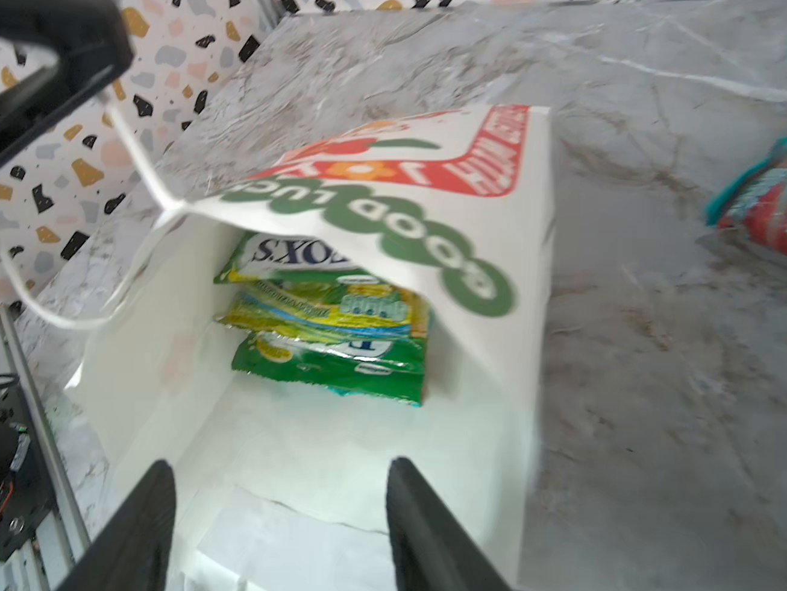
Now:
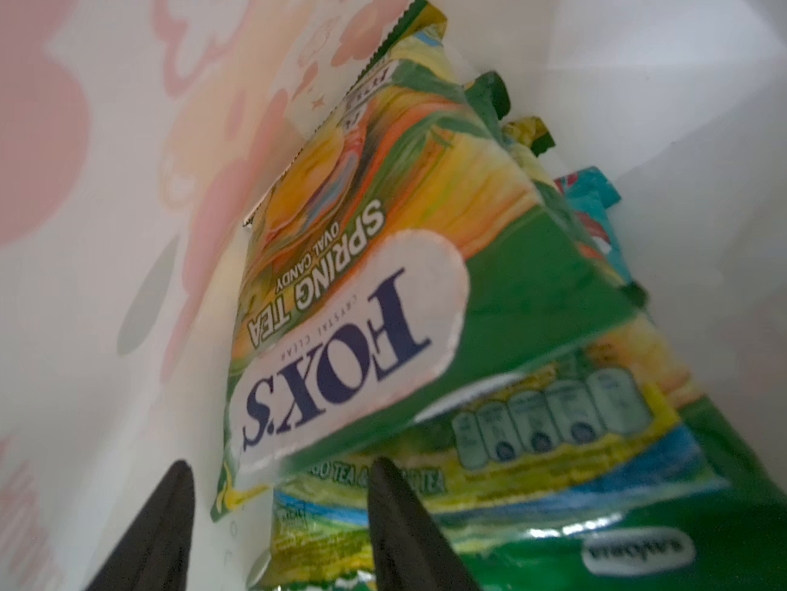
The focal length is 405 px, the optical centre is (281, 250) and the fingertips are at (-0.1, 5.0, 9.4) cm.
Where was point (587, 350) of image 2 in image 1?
[401, 294]
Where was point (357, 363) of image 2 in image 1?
[324, 254]
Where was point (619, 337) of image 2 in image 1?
[414, 296]
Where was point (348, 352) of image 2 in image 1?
[322, 249]
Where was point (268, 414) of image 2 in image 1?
[271, 253]
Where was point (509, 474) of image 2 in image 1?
[353, 318]
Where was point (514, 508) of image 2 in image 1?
[347, 329]
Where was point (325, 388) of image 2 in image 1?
[304, 256]
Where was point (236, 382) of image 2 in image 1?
[254, 234]
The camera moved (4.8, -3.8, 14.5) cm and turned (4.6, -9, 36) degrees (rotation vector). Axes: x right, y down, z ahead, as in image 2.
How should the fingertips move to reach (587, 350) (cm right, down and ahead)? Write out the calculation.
Match in image 1: (401, 294)
Lens distortion: small
Without the rotation = (401, 294) rotated by (-4.6, 9, -36) degrees = (484, 224)
Parallax in y = 224 - 350 = -126 px
Pixels from centre = 224 - 250 = -26 px
Depth = (focal length · move down - pixels from centre · move ahead) / parallax = (405 · (-3.8) - (-26) · 14.5) / (-126) = (-1539 - (-377)) / (-126) = -1162 / (-126) = 9.2 cm
Right of the camera ≈ 7.0 cm
Down from the camera ≈ 2.1 cm
Offset = (right, down, depth) - fingertips = (7.0, 2.1, 9.2) - (-0.1, 5.0, 9.4) = (7.1, -2.9, -0.2) cm
Between the fingers? no
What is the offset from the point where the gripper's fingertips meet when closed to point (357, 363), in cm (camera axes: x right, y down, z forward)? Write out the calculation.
Match in image 1: (324, 254)
Lens distortion: small
Without the rotation = (324, 254) rotated by (-4.6, 9, -36) degrees = (390, 238)
Parallax in y = 238 - 363 = -125 px
Pixels from centre = 238 - 250 = -12 px
Depth = (focal length · move down - pixels from centre · move ahead) / parallax = (405 · (-3.8) - (-12) · 14.5) / (-125) = (-1539 - (-174)) / (-125) = -1365 / (-125) = 10.9 cm
Right of the camera ≈ 2.1 cm
Down from the camera ≈ 2.9 cm
Offset = (right, down, depth) - fingertips = (2.1, 2.9, 10.9) - (-0.1, 5.0, 9.4) = (2.2, -2.1, 1.5) cm
Between the fingers? no
